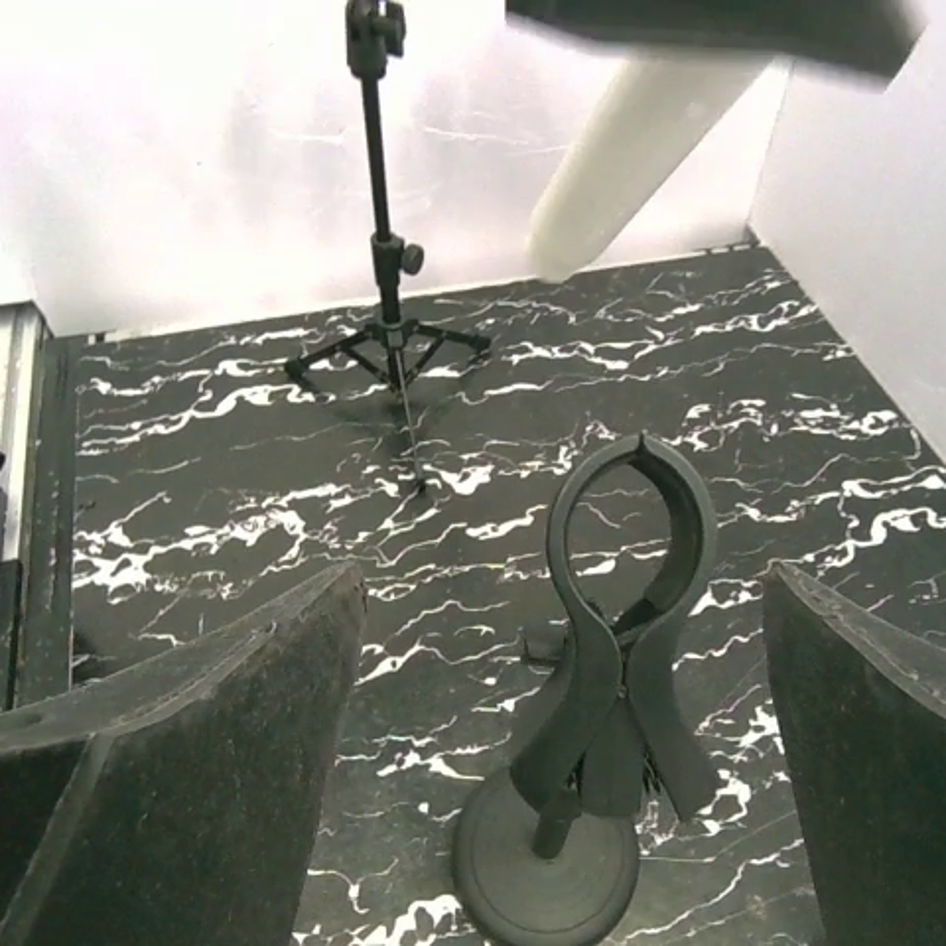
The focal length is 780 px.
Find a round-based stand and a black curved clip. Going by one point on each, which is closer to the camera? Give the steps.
Round-based stand: pixel (525, 901), depth ≈ 43.8 cm
Black curved clip: pixel (604, 730), depth ≈ 19.4 cm
Compare the depths: 19.4 < 43.8
Closer: black curved clip
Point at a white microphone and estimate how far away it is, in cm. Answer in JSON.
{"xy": [667, 99], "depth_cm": 21.8}
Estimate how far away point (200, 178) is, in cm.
66.0
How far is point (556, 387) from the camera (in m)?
0.70
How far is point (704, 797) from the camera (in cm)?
19.5
